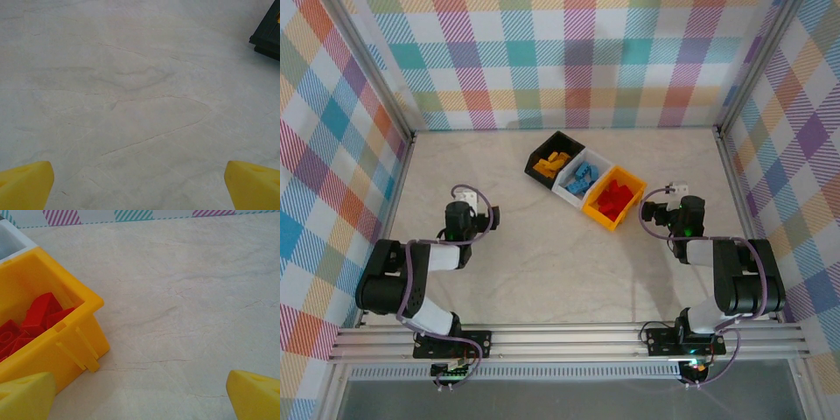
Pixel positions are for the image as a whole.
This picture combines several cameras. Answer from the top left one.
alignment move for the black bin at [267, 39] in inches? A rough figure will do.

Right by 6 inches, up by 2 inches.

